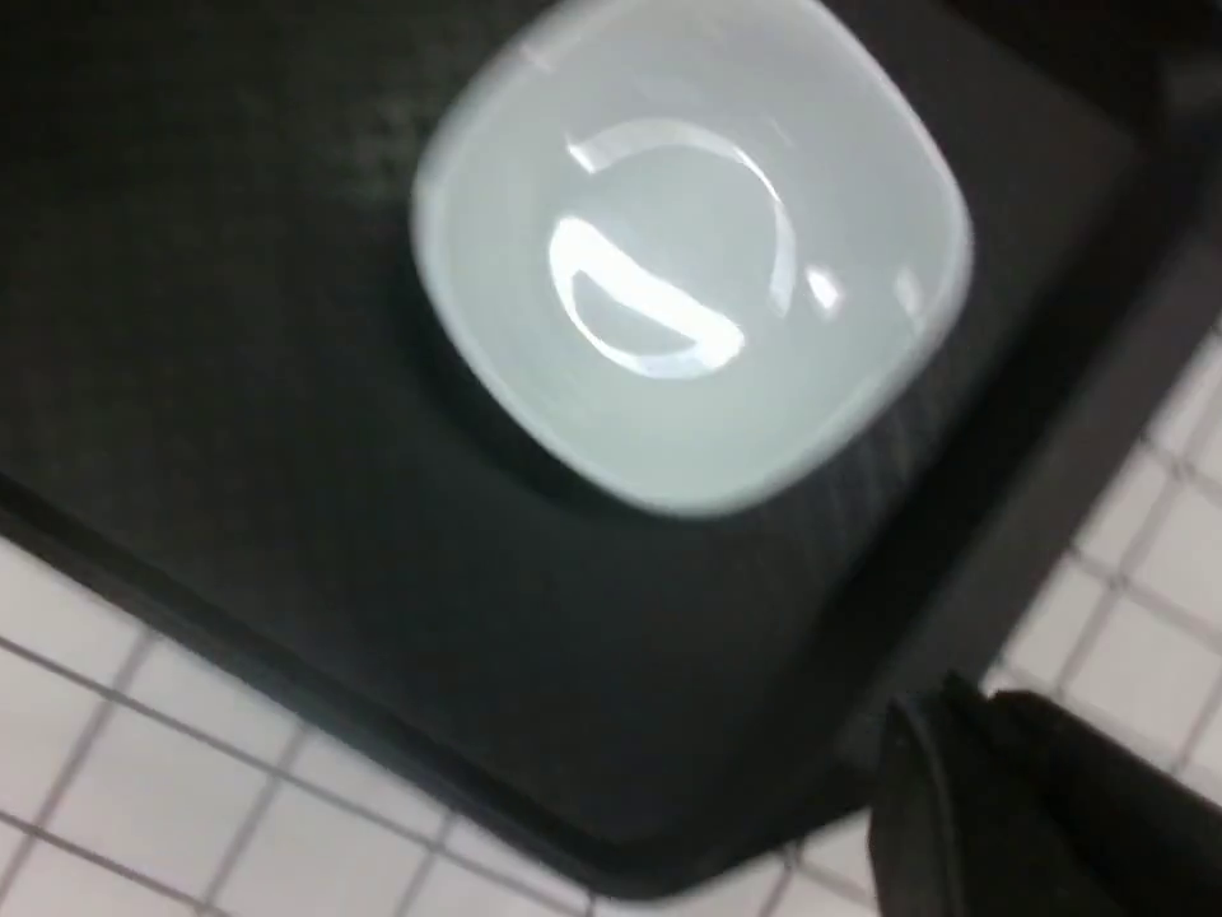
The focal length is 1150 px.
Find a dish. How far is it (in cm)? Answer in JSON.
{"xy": [693, 254], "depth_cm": 32.1}
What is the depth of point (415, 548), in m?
0.318
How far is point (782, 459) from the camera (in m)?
0.309
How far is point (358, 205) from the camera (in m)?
0.311
